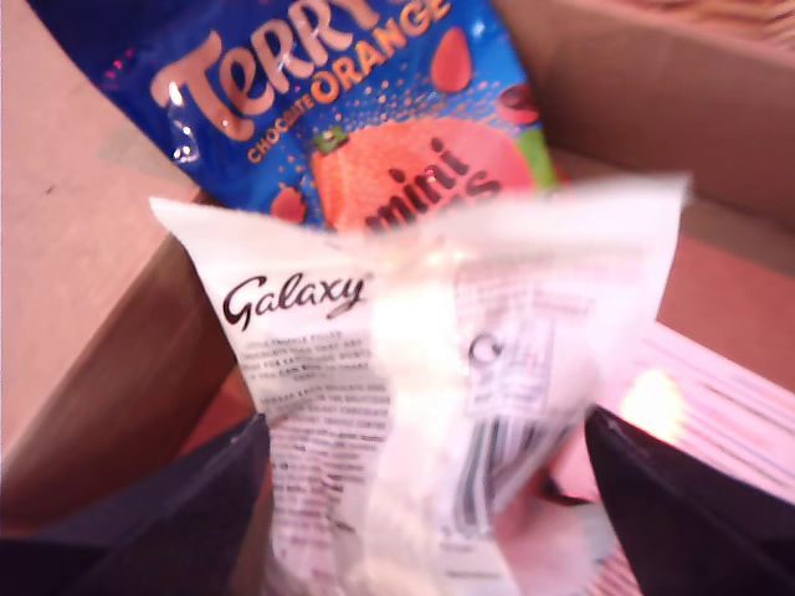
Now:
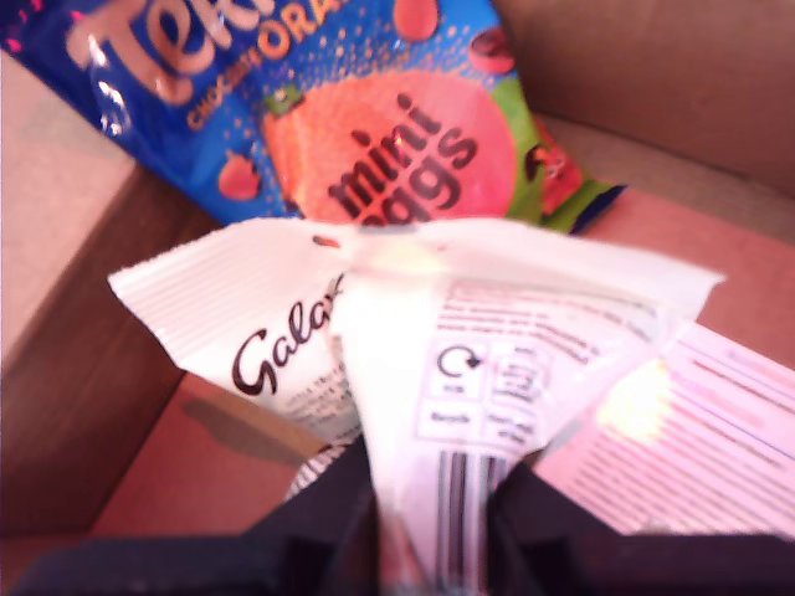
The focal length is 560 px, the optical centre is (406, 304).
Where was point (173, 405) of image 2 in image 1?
[212, 408]
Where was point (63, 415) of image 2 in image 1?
[122, 410]
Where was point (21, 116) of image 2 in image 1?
[100, 140]
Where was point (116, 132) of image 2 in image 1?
[185, 162]
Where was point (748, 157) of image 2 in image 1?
[752, 196]
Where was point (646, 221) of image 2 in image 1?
hidden
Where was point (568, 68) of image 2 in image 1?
[587, 112]
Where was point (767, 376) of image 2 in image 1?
[768, 398]
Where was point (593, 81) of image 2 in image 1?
[609, 124]
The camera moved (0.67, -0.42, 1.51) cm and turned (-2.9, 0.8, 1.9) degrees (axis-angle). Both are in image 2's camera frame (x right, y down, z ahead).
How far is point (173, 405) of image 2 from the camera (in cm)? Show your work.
Match in image 1: (212, 408)
Lens distortion: small
Corrected for the turn = (212, 408) rotated by (2.9, -0.8, -1.9) degrees = (208, 386)
Parallax in x = 208 - 173 = 35 px
Pixels from centre = 208 - 406 = -198 px
Depth = (focal length * move right - pixels from centre * move ahead) / parallax = (560 * 0.67 - (-198) * 1.51) / 35 = (375.2 - (-298.98)) / 35 = 674.18 / 35 = 19.3 cm
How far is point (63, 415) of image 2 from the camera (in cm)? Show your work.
Match in image 1: (122, 410)
Lens distortion: small
Corrected for the turn = (122, 410) rotated by (2.9, -0.8, -1.9) degrees = (118, 391)
Parallax in x = 118 - 63 = 55 px
Pixels from centre = 118 - 406 = -288 px
Depth = (focal length * move right - pixels from centre * move ahead) / parallax = (560 * 0.67 - (-288) * 1.51) / 55 = (375.2 - (-434.88)) / 55 = 810.08 / 55 = 14.7 cm
